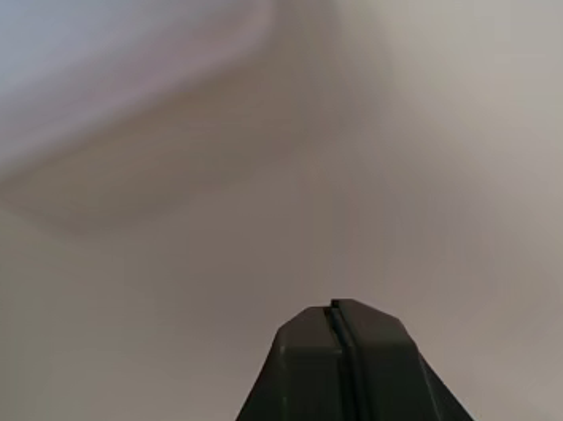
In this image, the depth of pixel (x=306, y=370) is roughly 69 millimeters.
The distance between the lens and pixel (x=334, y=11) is 143 millimeters.
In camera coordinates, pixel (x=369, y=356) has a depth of 70 millimeters.
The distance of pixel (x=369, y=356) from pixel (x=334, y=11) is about 95 millimeters.
